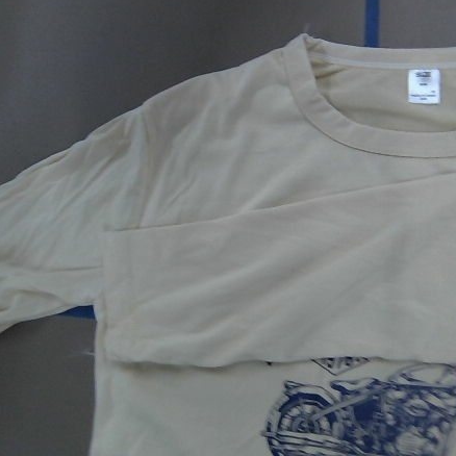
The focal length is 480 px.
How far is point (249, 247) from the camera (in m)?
0.341
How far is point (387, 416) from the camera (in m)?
0.304
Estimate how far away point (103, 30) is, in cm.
40.7
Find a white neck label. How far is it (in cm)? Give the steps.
Pixel: (424, 80)
Edges: (424, 69), (424, 103)
Apparent size = 103 - 69 = 34 px
Real size ≈ 2.5 cm
Distance from the camera = focal length · real size / apparent size = 480 · 2.5 / 34 = 35.3 cm
